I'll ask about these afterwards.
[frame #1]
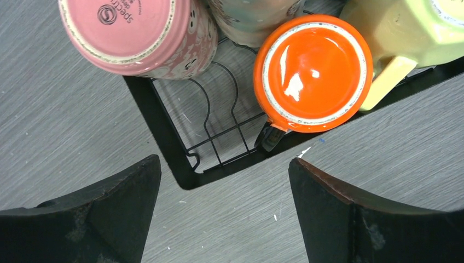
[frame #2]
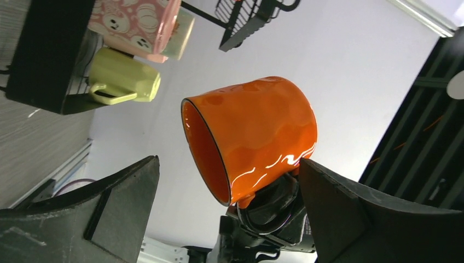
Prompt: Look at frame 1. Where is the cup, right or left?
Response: right

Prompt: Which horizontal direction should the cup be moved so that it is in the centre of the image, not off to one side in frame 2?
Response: right

